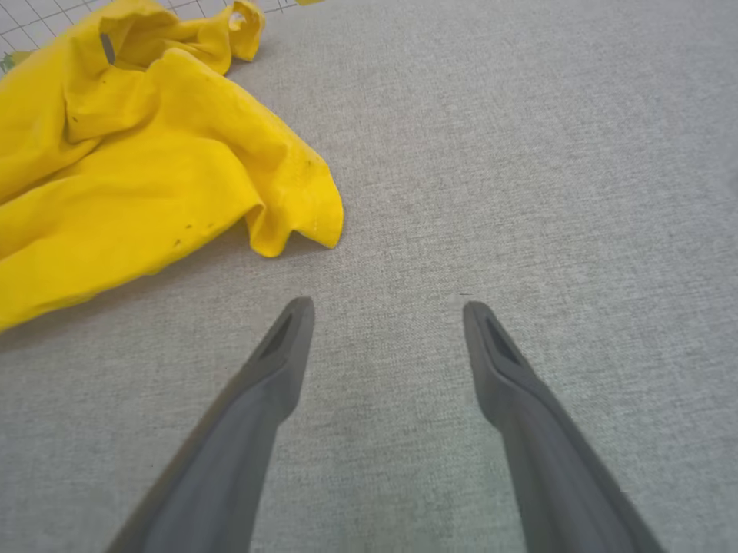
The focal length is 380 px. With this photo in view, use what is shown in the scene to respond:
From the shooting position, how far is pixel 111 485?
0.135m

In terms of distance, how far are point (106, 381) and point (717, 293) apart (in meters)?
0.236

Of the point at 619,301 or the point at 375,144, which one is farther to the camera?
the point at 375,144

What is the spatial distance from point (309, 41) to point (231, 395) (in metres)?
0.265

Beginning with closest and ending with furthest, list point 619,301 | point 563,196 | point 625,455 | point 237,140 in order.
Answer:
point 625,455 → point 619,301 → point 563,196 → point 237,140

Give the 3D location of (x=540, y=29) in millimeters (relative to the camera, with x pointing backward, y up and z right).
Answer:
(-224, 151, 104)

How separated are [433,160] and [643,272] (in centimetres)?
9.8

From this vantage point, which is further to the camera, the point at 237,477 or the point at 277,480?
the point at 277,480

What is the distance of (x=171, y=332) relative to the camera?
158 millimetres

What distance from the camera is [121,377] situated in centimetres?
15.2

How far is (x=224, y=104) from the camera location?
182 mm

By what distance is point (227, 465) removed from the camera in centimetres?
6.2

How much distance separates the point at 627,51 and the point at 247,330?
24.7 cm

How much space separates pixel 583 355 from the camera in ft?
0.422

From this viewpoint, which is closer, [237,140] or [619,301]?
[619,301]

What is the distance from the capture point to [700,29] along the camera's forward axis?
20.6cm

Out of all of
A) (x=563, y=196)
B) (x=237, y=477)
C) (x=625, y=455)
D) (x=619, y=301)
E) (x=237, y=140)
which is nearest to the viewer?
(x=237, y=477)

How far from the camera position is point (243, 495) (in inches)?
2.46

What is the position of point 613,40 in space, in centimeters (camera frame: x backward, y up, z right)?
(-20.9, 13.6, 14.0)

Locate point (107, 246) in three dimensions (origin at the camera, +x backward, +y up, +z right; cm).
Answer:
(-16.2, 1.3, -11.2)

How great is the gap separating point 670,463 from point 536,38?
0.226 meters

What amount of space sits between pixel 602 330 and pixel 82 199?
22.4 centimetres

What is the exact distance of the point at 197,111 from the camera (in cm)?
19.6
